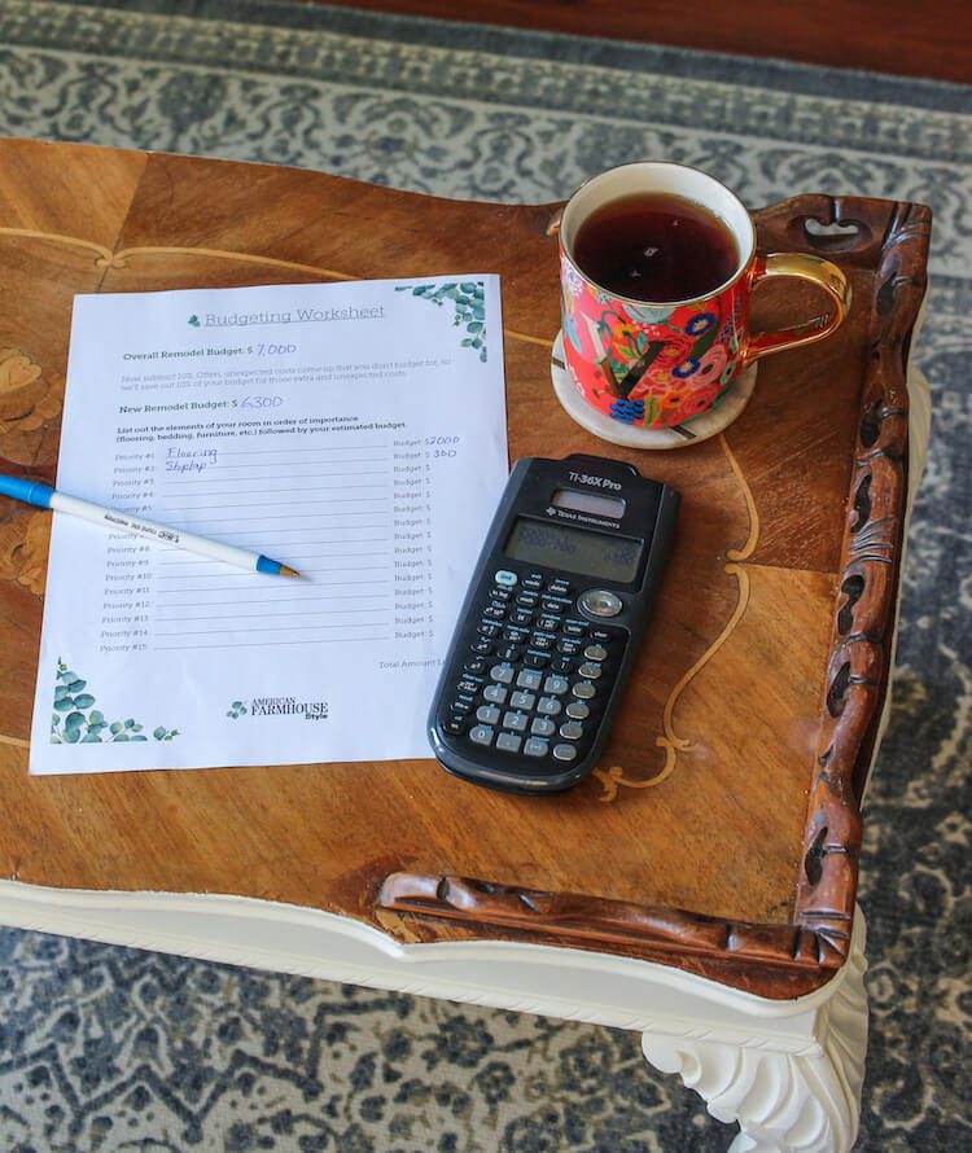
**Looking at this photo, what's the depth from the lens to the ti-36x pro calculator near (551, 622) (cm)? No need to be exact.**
88 centimetres.

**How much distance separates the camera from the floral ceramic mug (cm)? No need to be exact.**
87 centimetres.

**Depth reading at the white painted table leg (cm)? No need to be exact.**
91 centimetres.

